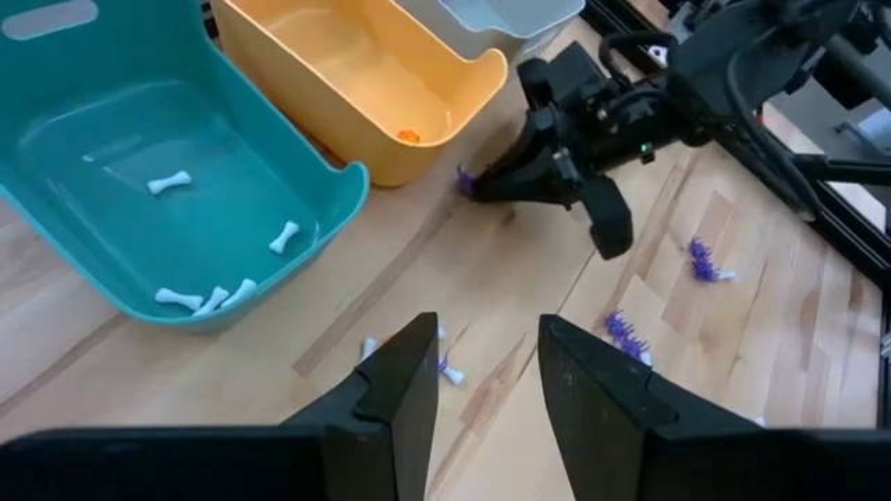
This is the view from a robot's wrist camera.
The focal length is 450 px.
To measure how far the white bone seen at (181, 178) is from the gripper, holding the tape's zero end at the white bone seen at (181, 178), which way would the tape run as seen from the camera, left or right?
a. right b. left
-> a.
Does hugging the right side of the frame give more or less clearance from the teal rectangular plastic bin seen at (131, 109) than hugging the left side?
a. less b. more
-> b.
If I widen the canvas only on the side opposite where the white bone seen at (181, 178) lies relative to the gripper, do I extend the right or left edge?
a. right b. left
-> a.
From the middle of the image, which direction, left or right, should a sideways sweep go so that it reaches the border having never met the teal rectangular plastic bin seen at (131, 109)?
a. right b. left
-> a.
